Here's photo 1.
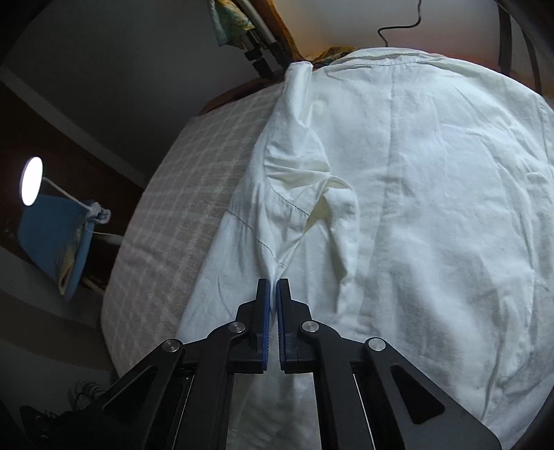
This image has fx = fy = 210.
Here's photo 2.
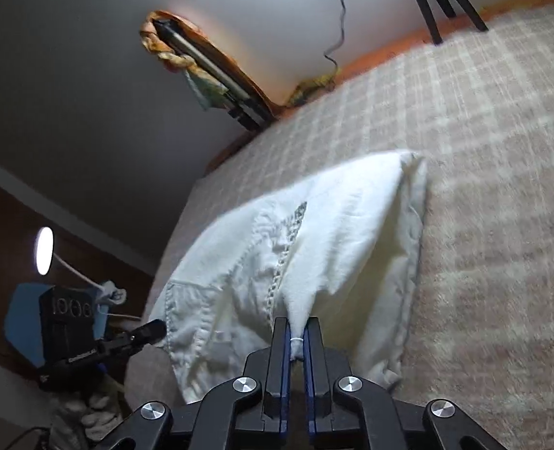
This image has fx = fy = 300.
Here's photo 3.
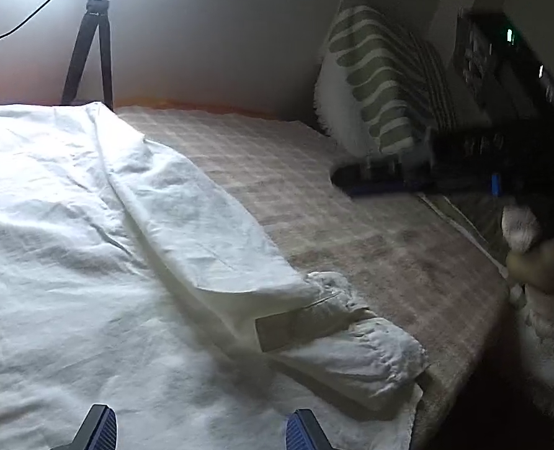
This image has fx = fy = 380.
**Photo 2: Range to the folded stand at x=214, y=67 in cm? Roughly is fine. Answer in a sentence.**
From where the picture was taken, the folded stand at x=214, y=67 is about 49 cm away.

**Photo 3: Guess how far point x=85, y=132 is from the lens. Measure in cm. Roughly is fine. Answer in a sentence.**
Point x=85, y=132 appears at a camera distance of 40 cm.

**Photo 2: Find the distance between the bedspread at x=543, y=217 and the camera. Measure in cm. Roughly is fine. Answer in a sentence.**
Relative to the camera, the bedspread at x=543, y=217 sits at a depth of 12 cm.

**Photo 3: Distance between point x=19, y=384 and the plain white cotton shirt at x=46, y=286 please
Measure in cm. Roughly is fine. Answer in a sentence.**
The plain white cotton shirt at x=46, y=286 lies at a distance from point x=19, y=384 of about 7 cm.

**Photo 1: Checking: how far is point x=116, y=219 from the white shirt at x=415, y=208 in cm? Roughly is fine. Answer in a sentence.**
In the real scene, point x=116, y=219 and the white shirt at x=415, y=208 are separated by 166 cm, point to point.

